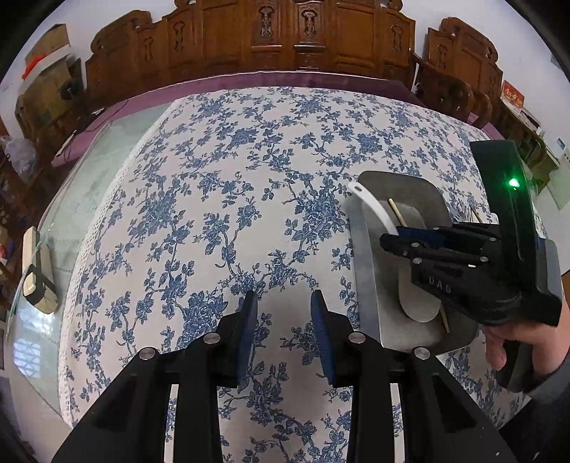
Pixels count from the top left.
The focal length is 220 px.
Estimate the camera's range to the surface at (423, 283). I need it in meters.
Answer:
0.125 meters or so.
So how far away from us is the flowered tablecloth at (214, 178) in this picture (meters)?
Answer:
Looks like 0.306 meters.
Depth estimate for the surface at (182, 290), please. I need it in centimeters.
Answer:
Maybe 22.3 centimeters.
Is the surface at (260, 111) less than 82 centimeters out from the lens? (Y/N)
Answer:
Y
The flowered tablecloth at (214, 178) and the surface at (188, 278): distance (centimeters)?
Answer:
roughly 15.6 centimeters
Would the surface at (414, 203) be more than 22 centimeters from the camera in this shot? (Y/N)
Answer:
Y
